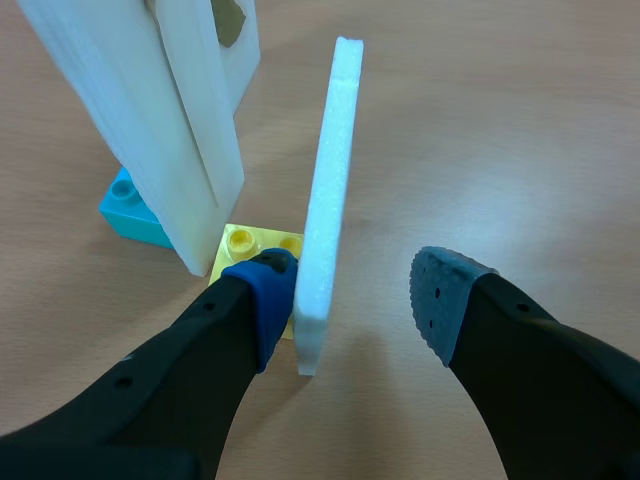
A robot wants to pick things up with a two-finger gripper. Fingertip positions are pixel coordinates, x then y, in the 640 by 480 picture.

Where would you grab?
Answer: [[269, 215], [375, 229]]

